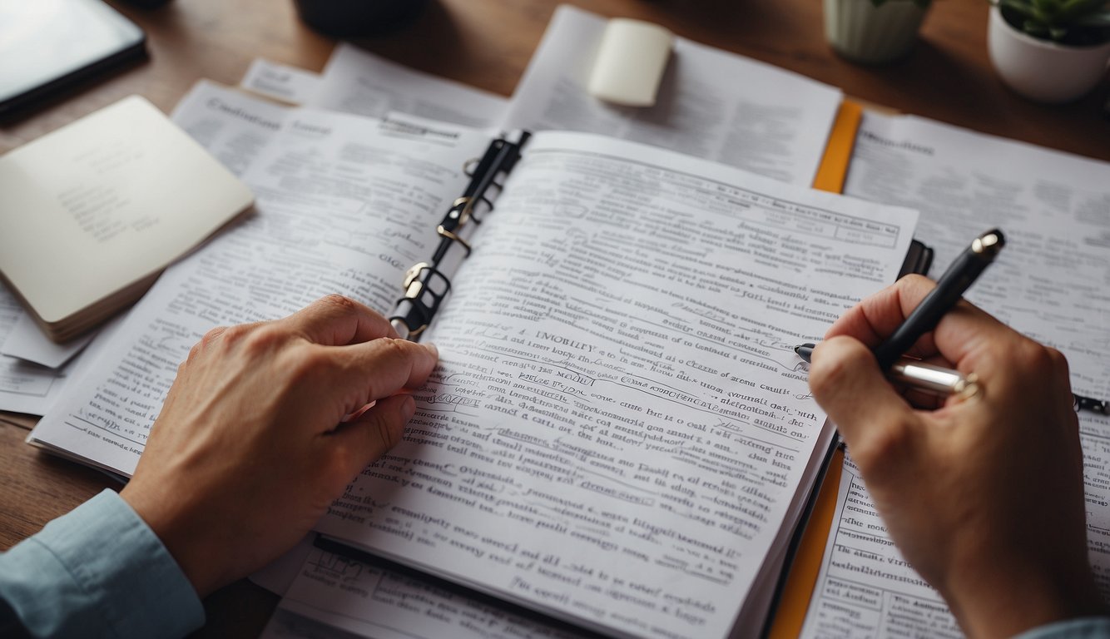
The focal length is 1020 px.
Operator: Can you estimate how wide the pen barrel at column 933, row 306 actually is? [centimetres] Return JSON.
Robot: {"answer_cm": 1.0}
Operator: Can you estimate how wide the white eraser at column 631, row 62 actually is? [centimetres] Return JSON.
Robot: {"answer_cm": 4.4}
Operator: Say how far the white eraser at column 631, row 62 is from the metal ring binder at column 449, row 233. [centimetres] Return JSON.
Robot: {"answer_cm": 17.9}
